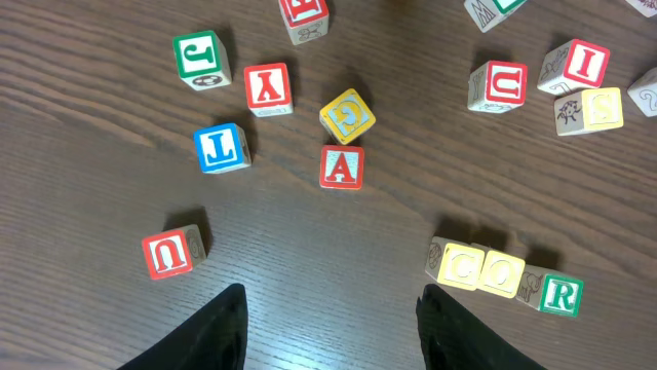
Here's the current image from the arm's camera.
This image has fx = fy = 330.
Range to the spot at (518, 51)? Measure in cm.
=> 27 cm.
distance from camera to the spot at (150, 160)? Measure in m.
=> 0.26 m.
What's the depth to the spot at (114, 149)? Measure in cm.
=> 26 cm.
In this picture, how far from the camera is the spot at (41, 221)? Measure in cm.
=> 26 cm.
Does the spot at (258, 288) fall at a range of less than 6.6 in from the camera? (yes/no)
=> No.
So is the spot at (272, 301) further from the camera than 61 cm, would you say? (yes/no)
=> No.
